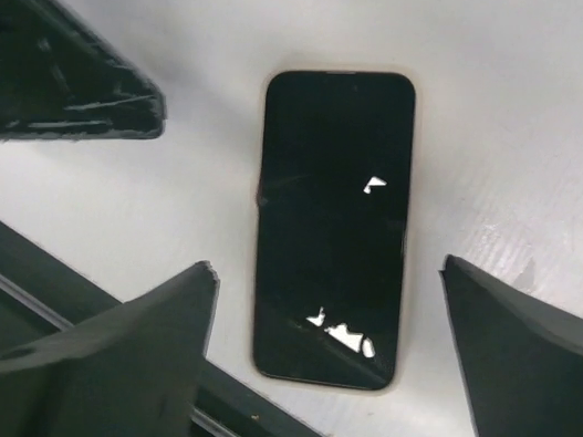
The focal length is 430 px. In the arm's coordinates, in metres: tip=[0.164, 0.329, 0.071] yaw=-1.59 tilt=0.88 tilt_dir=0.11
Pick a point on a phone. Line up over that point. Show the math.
Phone: at (337, 133)
Spot straight below the gripper: (348, 252)
Gap right in the image ≈ -0.005 m
Gap up in the image ≈ 0.056 m
Image right, in the arm's axes = (cos(yaw), sin(yaw)) = (cos(-1.59), sin(-1.59)) = (-0.019, -1.000)
Image up, in the arm's axes = (-sin(yaw), cos(yaw)) = (1.000, -0.019)
Move = gap right × image right + gap up × image up = -0.005 × (-0.019, -1.000) + 0.056 × (1.000, -0.019) = (0.056, 0.004) m
Target = tip + move = (0.164, 0.329) + (0.056, 0.004) = (0.220, 0.333) m
Distance to move = √(0.056² + 0.004²) = 0.056 m
Lined up to begin with (within 0.02 m)? 0.056 ≥ 0.02, so no
